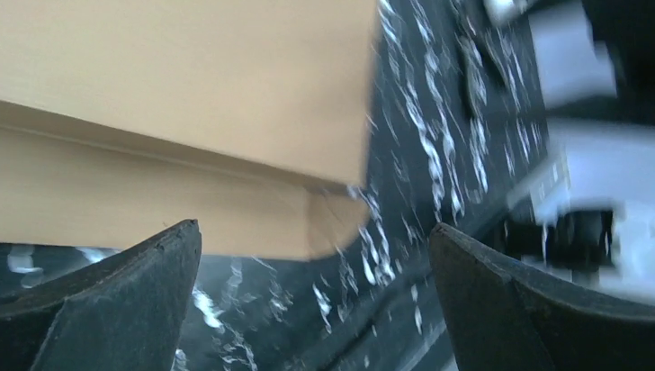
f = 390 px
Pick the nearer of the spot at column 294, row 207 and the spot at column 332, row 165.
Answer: The spot at column 332, row 165 is in front.
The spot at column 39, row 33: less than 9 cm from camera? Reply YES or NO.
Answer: NO
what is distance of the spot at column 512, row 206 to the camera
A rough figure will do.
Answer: Somewhere near 62 cm.
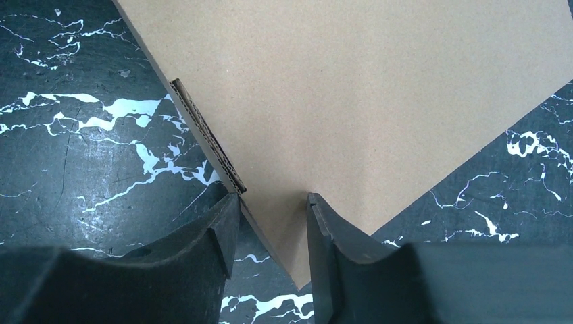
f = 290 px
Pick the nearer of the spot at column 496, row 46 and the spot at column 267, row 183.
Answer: The spot at column 267, row 183 is in front.
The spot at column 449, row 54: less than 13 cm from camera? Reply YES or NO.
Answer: NO
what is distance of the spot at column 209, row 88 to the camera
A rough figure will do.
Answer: Somewhere near 13 cm.
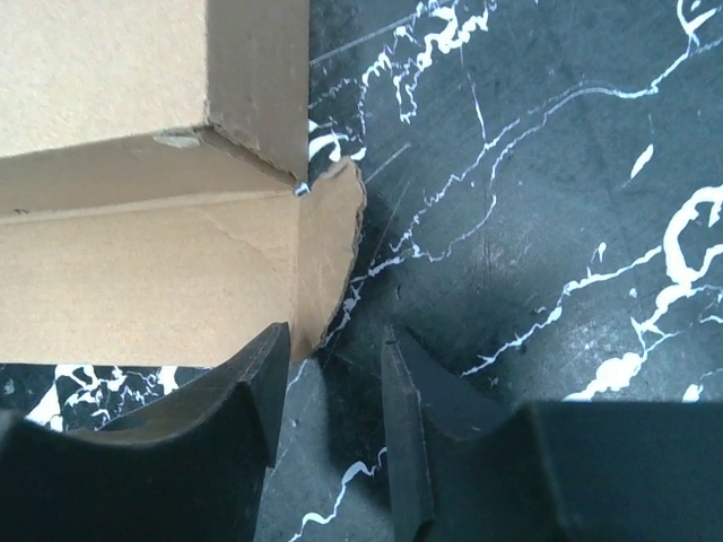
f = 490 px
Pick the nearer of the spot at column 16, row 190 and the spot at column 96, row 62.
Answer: The spot at column 96, row 62 is in front.
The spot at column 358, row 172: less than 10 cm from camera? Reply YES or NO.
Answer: NO
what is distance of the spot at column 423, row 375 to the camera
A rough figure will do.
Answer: Somewhere near 10 cm.
